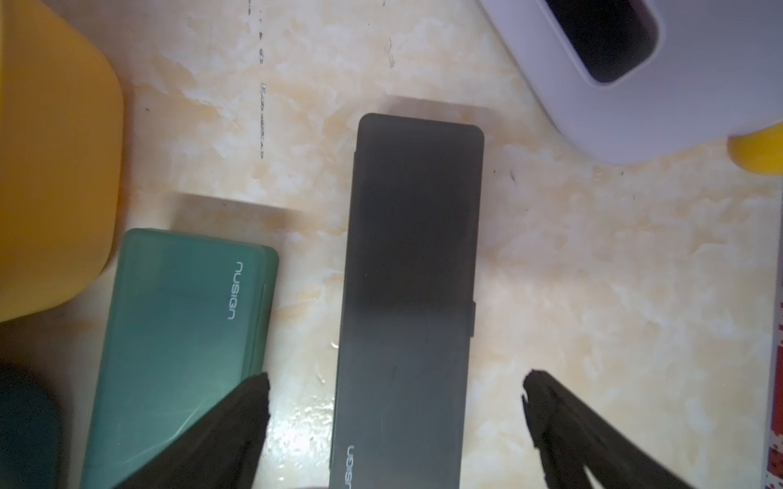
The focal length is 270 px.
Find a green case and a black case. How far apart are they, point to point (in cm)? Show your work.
Green case: pixel (194, 286), depth ≈ 13.8 cm
Black case: pixel (406, 331), depth ≈ 14.4 cm
Difference across the image ≈ 11.0 cm
Depth difference = 14.4 − 13.8 = 0.6 cm
Distance = √(difference across the image² + depth difference²) = √(11.0² + 0.6²) = 11.0 cm
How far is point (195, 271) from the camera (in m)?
0.138
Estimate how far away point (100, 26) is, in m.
0.161
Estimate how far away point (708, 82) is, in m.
0.103
